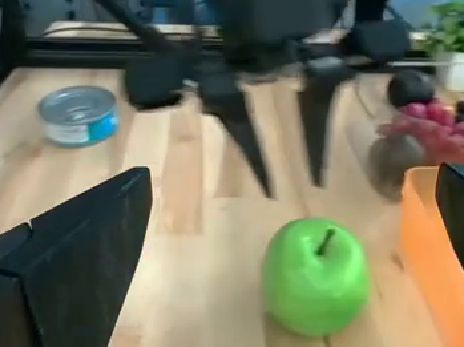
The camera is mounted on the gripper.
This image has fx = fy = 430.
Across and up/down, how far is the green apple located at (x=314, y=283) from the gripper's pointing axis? 0.022 meters right, 0.147 meters down
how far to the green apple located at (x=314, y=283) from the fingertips ~0.197 meters
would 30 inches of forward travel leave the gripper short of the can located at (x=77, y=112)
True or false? False
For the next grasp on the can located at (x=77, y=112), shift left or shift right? Left
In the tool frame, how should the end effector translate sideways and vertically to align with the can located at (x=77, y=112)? 0.222 meters left, 0.113 meters down
